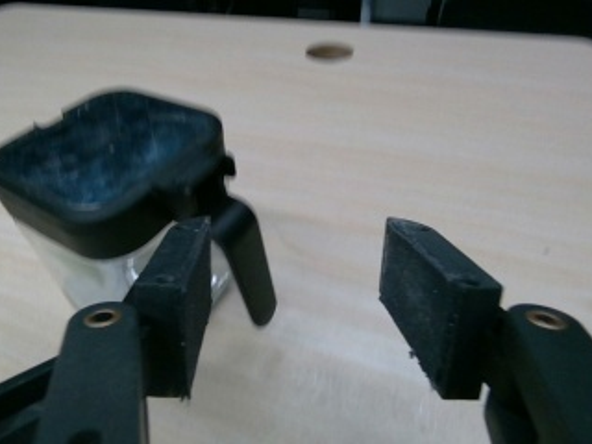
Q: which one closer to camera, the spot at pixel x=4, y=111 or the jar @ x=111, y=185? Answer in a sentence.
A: I'd say the jar @ x=111, y=185.
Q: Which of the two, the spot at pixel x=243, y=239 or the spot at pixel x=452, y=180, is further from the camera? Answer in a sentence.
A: It would be the spot at pixel x=452, y=180.
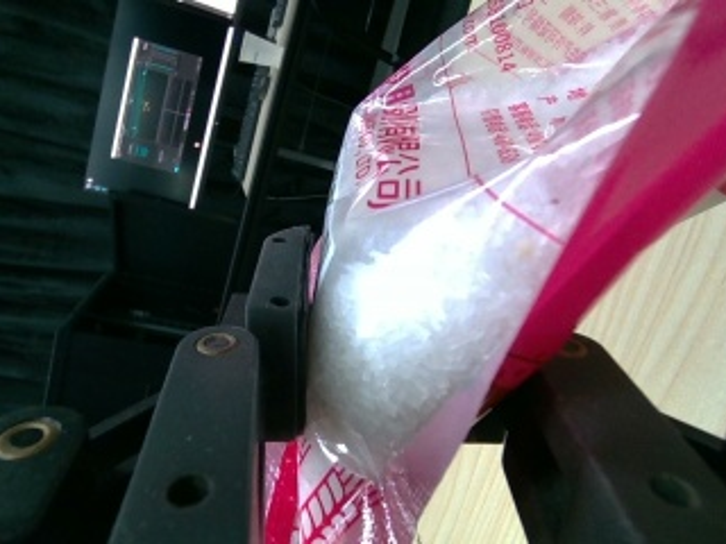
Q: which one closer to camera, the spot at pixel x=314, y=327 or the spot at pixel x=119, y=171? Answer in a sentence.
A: I'd say the spot at pixel x=314, y=327.
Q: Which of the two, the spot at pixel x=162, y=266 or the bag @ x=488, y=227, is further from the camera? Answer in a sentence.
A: It would be the spot at pixel x=162, y=266.
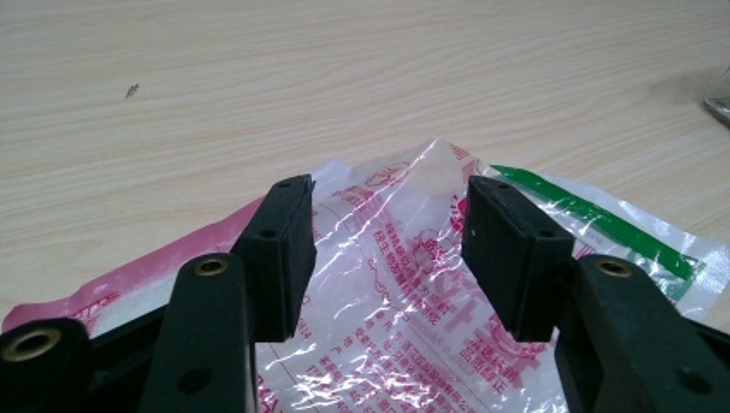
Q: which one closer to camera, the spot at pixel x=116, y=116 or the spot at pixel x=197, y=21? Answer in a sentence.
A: I'd say the spot at pixel x=116, y=116.
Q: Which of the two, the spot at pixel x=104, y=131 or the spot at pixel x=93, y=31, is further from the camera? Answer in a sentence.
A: It would be the spot at pixel x=93, y=31.
